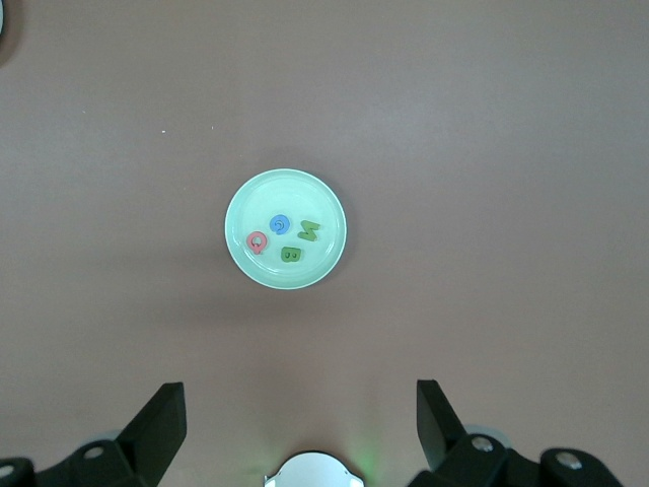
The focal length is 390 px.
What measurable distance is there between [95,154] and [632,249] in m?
0.915

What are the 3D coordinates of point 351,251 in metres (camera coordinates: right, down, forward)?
(0.042, 0.010, 0.668)

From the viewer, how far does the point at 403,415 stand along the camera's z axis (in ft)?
2.356

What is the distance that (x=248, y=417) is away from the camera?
2.380 feet

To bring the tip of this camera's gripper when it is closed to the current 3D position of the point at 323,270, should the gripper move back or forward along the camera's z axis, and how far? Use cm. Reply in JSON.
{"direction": "forward", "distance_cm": 49.0}

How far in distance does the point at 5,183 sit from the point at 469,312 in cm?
82.5

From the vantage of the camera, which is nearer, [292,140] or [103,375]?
[292,140]

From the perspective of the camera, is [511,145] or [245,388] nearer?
[511,145]

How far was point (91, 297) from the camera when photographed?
2.273 feet

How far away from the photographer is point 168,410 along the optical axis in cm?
13.3

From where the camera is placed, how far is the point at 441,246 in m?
0.663

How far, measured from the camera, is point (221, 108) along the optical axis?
0.633m

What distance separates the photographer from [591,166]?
63.4 cm

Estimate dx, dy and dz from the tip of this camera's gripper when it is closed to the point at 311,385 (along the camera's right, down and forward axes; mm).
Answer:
(-16, 194, 547)

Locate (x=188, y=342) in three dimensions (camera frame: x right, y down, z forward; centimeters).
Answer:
(-24.9, 17.5, 70.3)

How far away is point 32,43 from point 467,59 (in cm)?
69.2

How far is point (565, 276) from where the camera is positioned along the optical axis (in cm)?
66.6

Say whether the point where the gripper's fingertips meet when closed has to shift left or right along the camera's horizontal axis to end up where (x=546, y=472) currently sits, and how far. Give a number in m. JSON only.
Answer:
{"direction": "right", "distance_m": 0.064}

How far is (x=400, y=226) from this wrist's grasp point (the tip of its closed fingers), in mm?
521

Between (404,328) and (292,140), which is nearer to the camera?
(292,140)

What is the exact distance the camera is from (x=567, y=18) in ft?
1.960

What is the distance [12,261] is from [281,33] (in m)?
0.606

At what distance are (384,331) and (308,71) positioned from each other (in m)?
0.452

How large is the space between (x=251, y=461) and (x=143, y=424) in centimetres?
72.4

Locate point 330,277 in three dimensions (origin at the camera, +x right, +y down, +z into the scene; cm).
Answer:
(0.6, 5.6, 67.7)
